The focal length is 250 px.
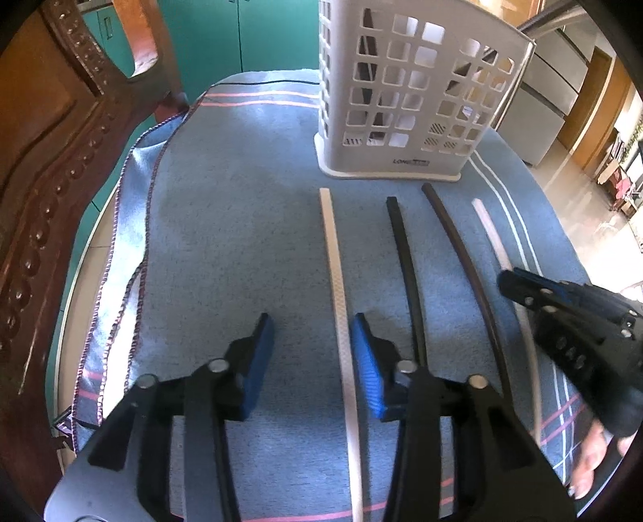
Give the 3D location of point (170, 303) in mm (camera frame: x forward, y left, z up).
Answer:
(114, 74, -24)

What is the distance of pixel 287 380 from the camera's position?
0.358 feet

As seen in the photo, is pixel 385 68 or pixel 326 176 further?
pixel 326 176

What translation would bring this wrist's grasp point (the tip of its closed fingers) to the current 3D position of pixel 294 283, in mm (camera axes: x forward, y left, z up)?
(4, 9, 20)

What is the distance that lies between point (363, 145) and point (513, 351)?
17.6cm

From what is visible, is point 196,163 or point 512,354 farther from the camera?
point 196,163

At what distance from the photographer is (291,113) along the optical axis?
0.209 metres

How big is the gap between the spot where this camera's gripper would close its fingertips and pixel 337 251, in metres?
0.044

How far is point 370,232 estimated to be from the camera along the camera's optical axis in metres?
0.155

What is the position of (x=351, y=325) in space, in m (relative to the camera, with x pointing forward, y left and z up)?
(0.123, -0.021, -0.035)

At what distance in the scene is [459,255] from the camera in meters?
0.147

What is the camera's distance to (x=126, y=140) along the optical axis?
114mm

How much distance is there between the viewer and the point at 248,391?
0.071 metres

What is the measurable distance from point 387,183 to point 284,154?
0.085 metres

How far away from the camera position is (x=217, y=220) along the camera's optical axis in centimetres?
14.7

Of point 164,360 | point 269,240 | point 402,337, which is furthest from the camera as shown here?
point 269,240

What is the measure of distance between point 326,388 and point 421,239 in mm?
109

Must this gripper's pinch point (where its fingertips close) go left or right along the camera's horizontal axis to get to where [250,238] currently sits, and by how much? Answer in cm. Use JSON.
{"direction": "left", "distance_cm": 3.7}

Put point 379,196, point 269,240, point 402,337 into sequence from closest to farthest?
point 402,337 → point 269,240 → point 379,196

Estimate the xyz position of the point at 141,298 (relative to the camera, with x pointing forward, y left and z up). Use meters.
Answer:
(0.108, 0.091, -0.022)

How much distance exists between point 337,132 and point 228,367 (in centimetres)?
14.9

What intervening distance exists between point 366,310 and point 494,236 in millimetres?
126

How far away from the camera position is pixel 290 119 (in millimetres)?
206

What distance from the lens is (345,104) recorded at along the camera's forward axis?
129 mm

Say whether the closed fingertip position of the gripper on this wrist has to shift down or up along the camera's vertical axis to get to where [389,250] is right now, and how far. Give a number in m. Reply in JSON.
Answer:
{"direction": "up", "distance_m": 0.039}

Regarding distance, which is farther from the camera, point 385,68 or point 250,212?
point 250,212

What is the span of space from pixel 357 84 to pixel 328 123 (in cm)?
3.7
